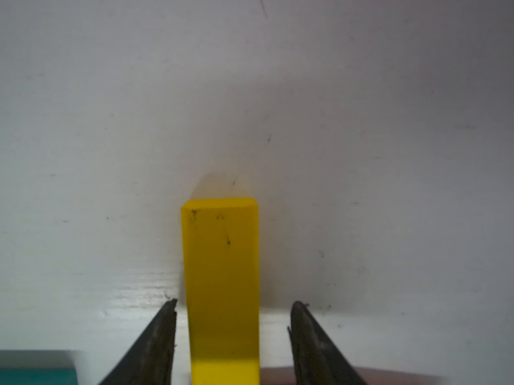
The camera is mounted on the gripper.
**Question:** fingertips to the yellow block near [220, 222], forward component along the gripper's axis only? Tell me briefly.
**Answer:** 0.3 inches ahead.

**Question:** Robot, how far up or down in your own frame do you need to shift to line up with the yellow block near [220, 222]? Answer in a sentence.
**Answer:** Shift 1.6 inches up to line up.

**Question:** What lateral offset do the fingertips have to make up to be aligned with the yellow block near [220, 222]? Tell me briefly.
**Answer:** Around 0.3 inches to the left.

